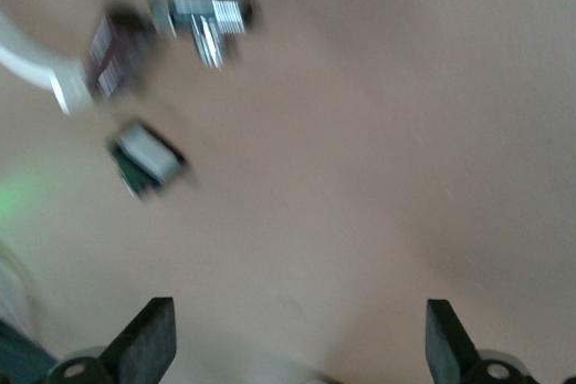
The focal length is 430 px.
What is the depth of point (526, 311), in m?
0.308
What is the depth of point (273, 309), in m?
0.405
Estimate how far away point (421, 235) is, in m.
0.300
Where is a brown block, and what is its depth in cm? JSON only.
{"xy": [115, 56], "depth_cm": 27.0}
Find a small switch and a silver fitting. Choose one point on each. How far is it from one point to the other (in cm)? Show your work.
Small switch: at (148, 157), depth ≈ 32.0 cm
Silver fitting: at (205, 17), depth ≈ 24.1 cm
Gap in the image plane ≈ 10.2 cm
Depth gap = 32.0 − 24.1 = 7.9 cm
Straight-line distance = √(gap in the image plane² + depth gap²) = √(10.2² + 7.9²) = 12.9 cm
